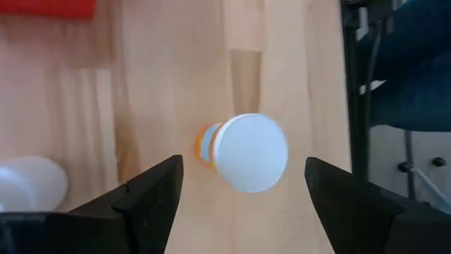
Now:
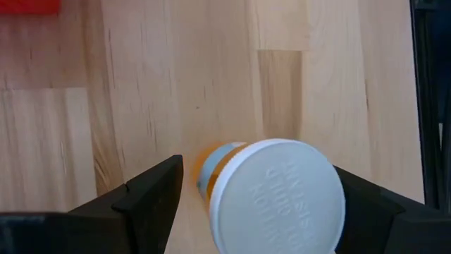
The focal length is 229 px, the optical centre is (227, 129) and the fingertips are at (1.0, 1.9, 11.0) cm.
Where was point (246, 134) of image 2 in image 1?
[222, 114]
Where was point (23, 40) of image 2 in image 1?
[68, 36]
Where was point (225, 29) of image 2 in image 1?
[207, 33]
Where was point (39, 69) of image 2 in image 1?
[78, 55]
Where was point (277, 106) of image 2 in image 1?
[243, 93]
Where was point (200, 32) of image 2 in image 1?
[189, 35]
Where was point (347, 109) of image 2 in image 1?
[294, 94]
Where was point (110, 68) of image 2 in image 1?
[127, 58]
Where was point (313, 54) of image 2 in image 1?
[270, 53]
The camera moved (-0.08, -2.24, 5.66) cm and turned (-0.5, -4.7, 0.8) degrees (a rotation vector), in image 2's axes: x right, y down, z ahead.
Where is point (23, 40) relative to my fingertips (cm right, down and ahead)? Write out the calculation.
Match in image 1: (68, 36)
Lens distortion: small
Without the rotation = (68, 36) rotated by (0.5, 4.7, -0.8) degrees = (93, 40)
Shift in x = 93 - 23 = 70 px
Pixels from centre = 93 - 227 = -134 px
Depth = (focal length × move right - pixels from centre × move ahead) / shift = (229 × (-0.08) - (-134) × 5.66) / 70 = (-18.32 - (-758.44)) / 70 = 740.12 / 70 = 10.6 cm
Right of the camera = (x - centre x) × depth / focal length = (23 - 227) × 10.6 / 229 = -9.4 cm
Down from the camera = (y - centre y) × depth / focal length = (40 - 129) × 10.6 / 229 = -4.1 cm
Offset = (right, down, depth) - fingertips = (-9.4, -4.1, 10.6) - (1.0, 1.9, 11.0) = (-10.4, -6.0, -0.4) cm
If I closed now, would that point be between the fingertips? no
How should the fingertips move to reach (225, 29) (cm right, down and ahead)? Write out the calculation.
Match in image 1: (207, 33)
Lens distortion: small
Without the rotation = (207, 33) rotated by (0.5, 4.7, -0.8) degrees = (224, 31)
Shift in y = 31 - 29 = 2 px, too small to triangulate
Depth by eye ≈ 13.4 cm
Right of the camera = (x - centre x) × depth / focal length = (225 - 227) × 13.4 / 229 = -0.1 cm
Down from the camera = (y - centre y) × depth / focal length = (29 - 129) × 13.4 / 229 = -5.9 cm
Offset = (right, down, depth) - fingertips = (-0.1, -5.9, 13.4) - (1.0, 1.9, 11.0) = (-1.1, -7.8, 2.4) cm
If I closed now, would that point be between the fingertips? no
